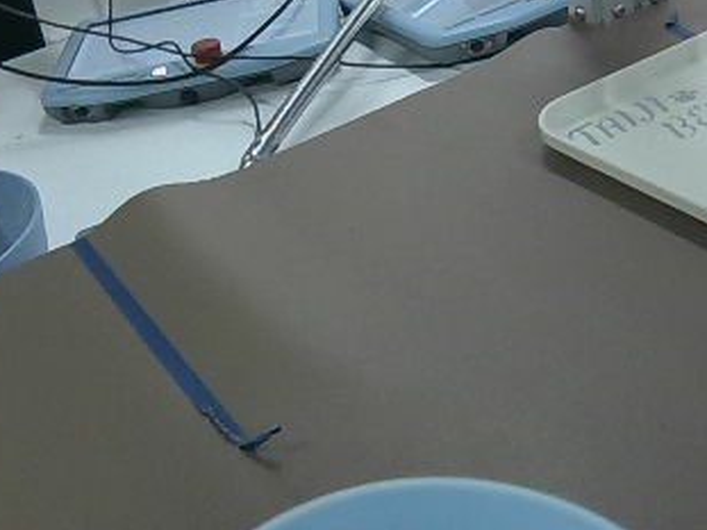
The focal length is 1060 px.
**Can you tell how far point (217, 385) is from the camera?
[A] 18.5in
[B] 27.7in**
A

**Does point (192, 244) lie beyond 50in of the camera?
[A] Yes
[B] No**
B

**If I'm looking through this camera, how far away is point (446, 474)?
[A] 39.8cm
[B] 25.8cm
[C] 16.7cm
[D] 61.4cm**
A

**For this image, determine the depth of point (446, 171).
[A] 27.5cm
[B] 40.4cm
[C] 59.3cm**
C

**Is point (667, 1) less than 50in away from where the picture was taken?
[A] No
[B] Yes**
B

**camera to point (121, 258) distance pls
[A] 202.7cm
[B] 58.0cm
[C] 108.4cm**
B

